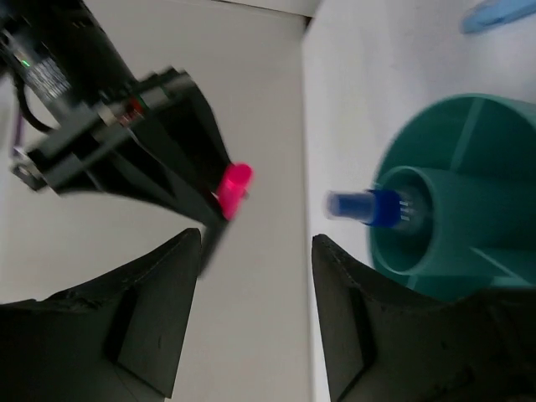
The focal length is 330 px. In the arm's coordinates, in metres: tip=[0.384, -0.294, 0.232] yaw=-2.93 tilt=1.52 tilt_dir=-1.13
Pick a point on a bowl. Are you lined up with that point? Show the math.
Bowl: pixel (477, 167)
Going straight down, the gripper lands at: (440, 255)
Error right in the image ≈ 0.012 m
Error up in the image ≈ 0.050 m
Image right, in the arm's axes = (cos(yaw), sin(yaw)) = (cos(-2.93), sin(-2.93)) = (-0.978, -0.210)
Image up, in the arm's axes = (-sin(yaw), cos(yaw)) = (0.210, -0.978)
Move = error right · image right + error up · image up = 0.012 · (-0.978, -0.210) + 0.050 · (0.210, -0.978) = (-0.001, -0.051) m
Target = tip + move = (0.384, -0.294) + (-0.001, -0.051) = (0.383, -0.345) m
Length of the move = √((-0.001)² + (-0.051)²) = 0.051 m
Lined up (within 0.02 m)? 0.051 ≥ 0.02, so no
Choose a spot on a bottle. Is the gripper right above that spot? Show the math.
Bottle: pixel (368, 205)
Going straight down, the gripper lands at: (440, 255)
Error right in the image ≈ -0.013 m
Error up in the image ≈ 0.031 m
Image right, in the arm's axes = (cos(yaw), sin(yaw)) = (cos(-2.93), sin(-2.93)) = (-0.978, -0.210)
Image up, in the arm's axes = (-sin(yaw), cos(yaw)) = (0.210, -0.978)
Move = error right · image right + error up · image up = -0.013 · (-0.978, -0.210) + 0.031 · (0.210, -0.978) = (0.019, -0.028) m
Target = tip + move = (0.384, -0.294) + (0.019, -0.028) = (0.403, -0.322) m
Length of the move = √(0.019² + (-0.028)²) = 0.034 m
Lined up (within 0.02 m)? 0.034 ≥ 0.02, so no
